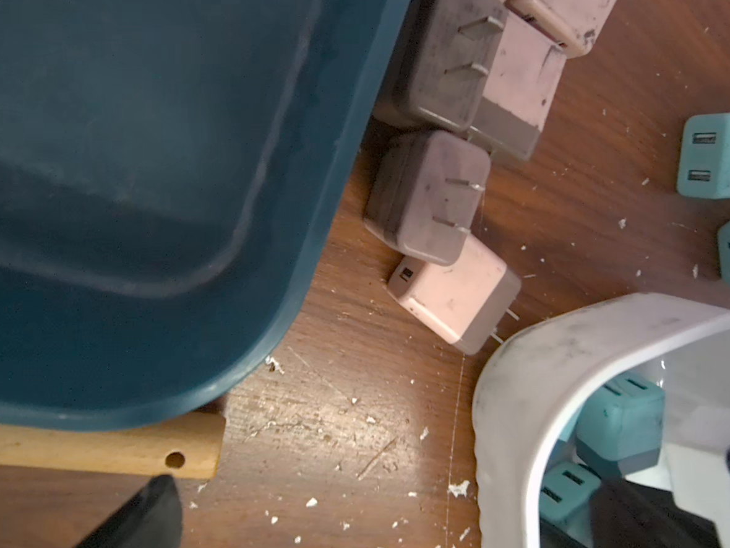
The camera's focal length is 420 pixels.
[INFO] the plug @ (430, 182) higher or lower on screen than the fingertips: Higher
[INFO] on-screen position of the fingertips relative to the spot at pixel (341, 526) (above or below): Above
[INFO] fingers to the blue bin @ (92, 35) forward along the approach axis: 90 mm
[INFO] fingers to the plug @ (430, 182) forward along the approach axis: 71 mm
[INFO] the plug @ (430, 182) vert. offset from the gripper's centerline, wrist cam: Up by 39 mm
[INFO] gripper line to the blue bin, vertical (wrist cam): Up by 81 mm
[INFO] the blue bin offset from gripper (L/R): Left by 96 mm
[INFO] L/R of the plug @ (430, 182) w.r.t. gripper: Right
